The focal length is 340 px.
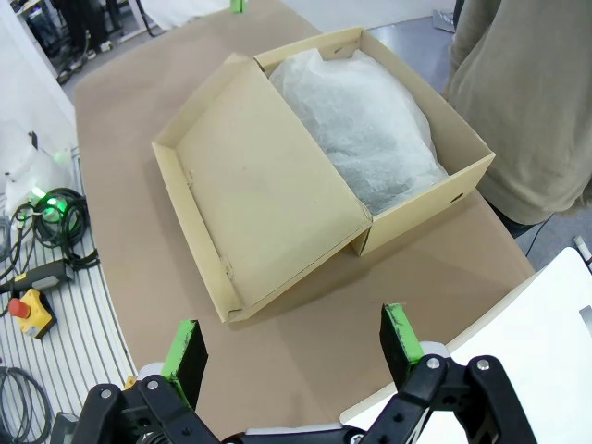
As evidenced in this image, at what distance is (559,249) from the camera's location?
4.175 feet

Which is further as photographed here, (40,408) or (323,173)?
(40,408)

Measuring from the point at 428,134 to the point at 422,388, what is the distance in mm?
441

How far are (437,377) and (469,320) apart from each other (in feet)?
1.272

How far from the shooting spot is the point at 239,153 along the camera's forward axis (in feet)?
1.519

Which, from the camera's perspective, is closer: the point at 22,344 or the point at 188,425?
the point at 188,425

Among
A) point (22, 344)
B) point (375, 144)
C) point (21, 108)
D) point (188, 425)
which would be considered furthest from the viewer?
point (21, 108)

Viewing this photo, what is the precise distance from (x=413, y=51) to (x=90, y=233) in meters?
2.259

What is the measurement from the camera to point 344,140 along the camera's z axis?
1.486ft

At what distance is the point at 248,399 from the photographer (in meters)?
0.388

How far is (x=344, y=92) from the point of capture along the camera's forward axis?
438mm

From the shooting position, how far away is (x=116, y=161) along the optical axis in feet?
1.846

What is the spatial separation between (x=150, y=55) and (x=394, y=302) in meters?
0.774

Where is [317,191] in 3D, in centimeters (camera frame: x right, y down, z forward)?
(2.5, -4.3, 38.9)

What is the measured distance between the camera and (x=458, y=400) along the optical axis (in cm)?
9.1

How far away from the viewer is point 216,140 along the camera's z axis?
1.616ft

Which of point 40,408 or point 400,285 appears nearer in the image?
point 400,285

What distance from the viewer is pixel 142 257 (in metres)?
0.478

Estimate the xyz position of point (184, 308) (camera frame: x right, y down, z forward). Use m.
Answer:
(-0.157, 0.112, 0.442)

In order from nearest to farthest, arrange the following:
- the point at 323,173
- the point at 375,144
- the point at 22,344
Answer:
the point at 323,173
the point at 375,144
the point at 22,344

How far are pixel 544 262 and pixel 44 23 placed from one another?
13.851ft

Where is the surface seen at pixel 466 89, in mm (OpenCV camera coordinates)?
(325, -267, 545)

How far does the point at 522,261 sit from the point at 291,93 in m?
0.445
